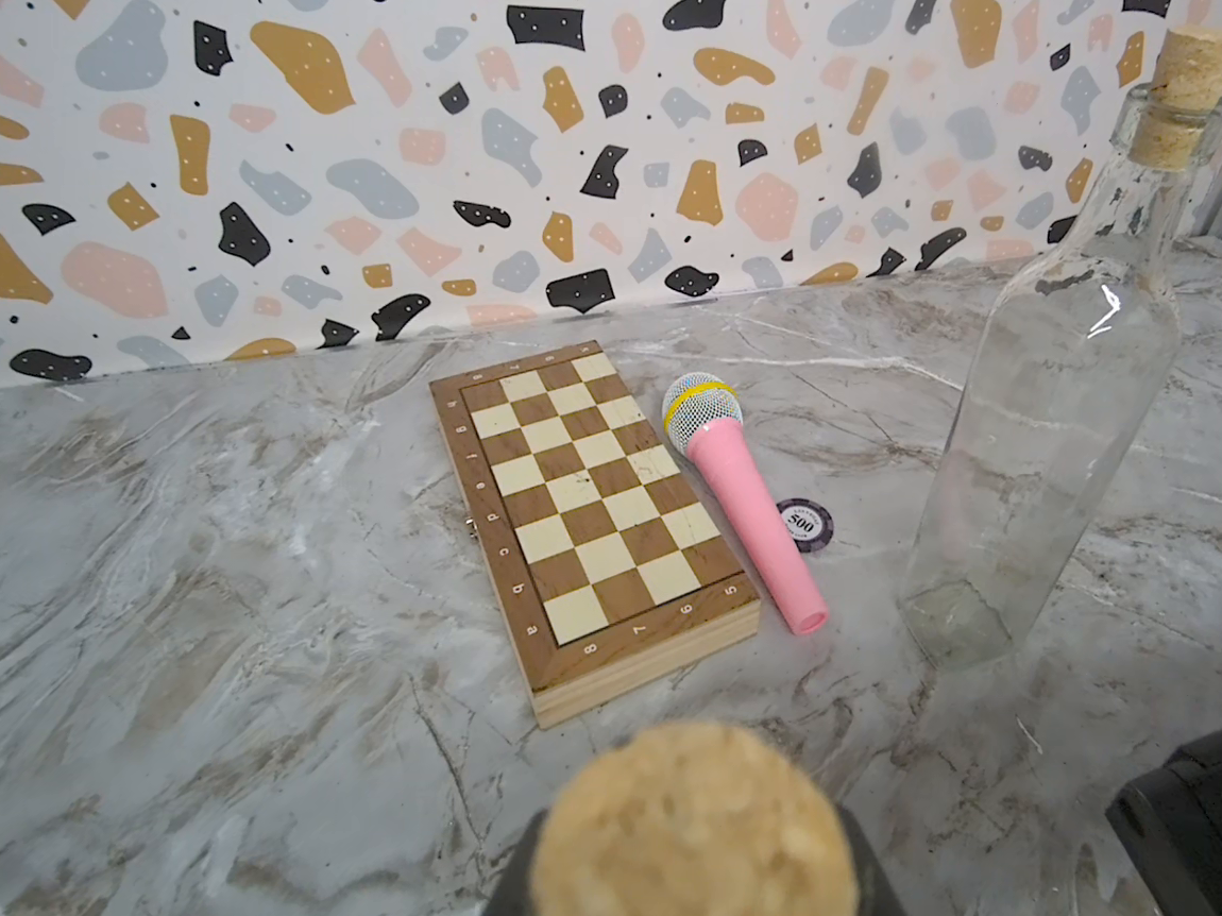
The chessboard at (627, 593) is roughly 0.118 m across.
The chessboard at (627, 593) sits 0.363 m from the camera.
